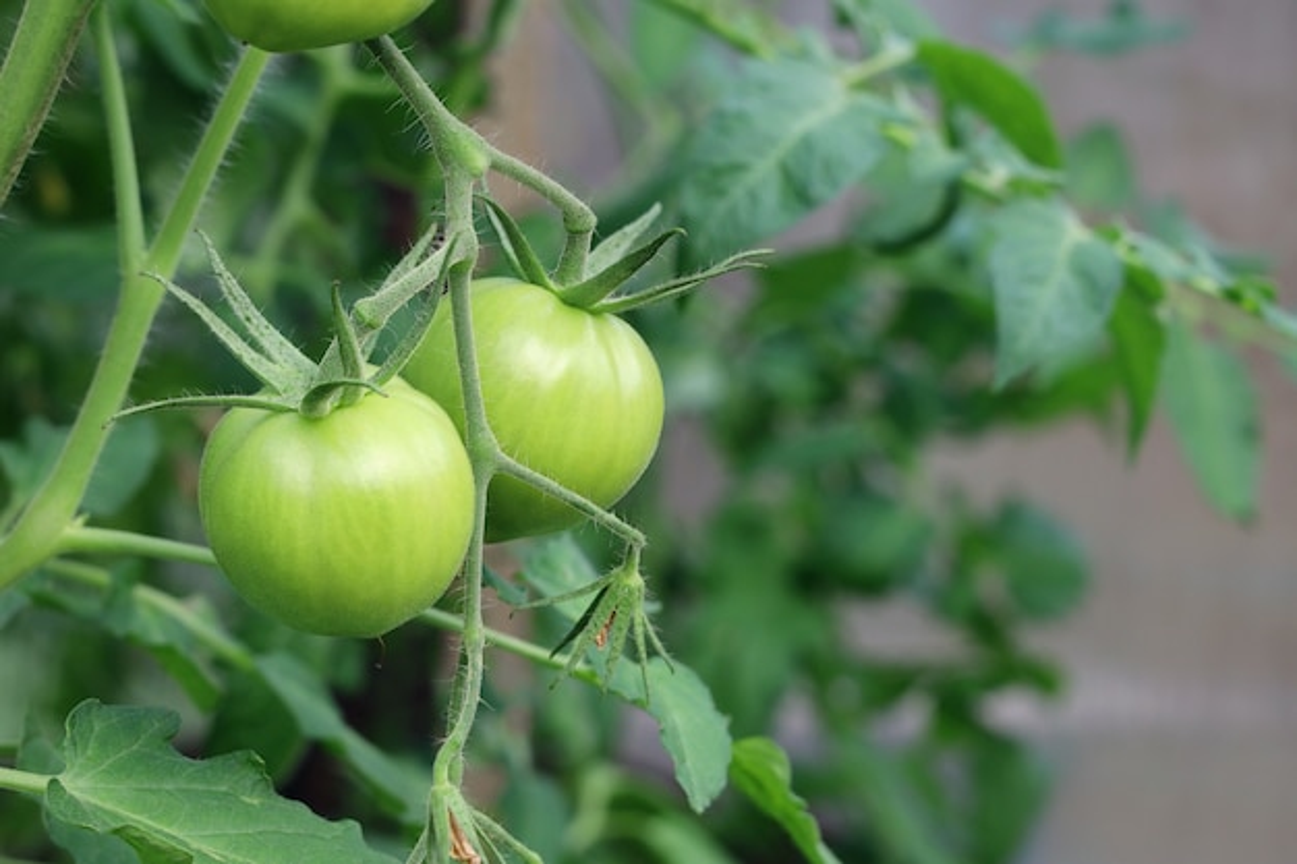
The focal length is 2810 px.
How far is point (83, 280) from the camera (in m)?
0.985
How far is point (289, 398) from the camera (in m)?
0.581
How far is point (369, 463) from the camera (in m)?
0.573
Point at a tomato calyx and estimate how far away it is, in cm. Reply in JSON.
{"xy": [342, 351], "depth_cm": 57.0}
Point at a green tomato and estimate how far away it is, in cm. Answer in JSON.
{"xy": [338, 510], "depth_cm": 57.3}
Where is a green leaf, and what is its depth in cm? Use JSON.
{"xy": [666, 680], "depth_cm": 70.3}
